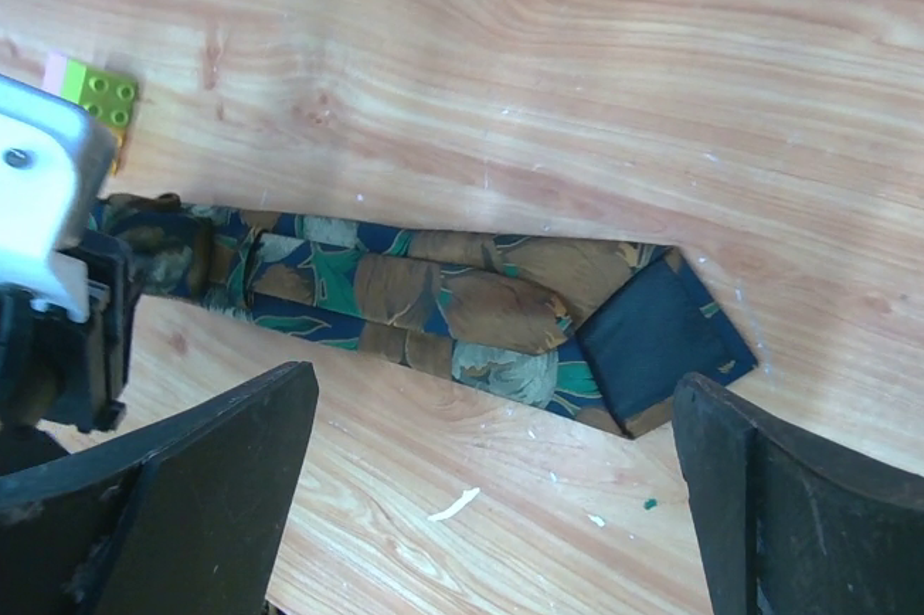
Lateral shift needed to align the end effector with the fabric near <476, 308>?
Just about 1.1 centimetres to the left.
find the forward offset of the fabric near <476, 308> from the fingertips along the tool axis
I'd say 8.8 centimetres.
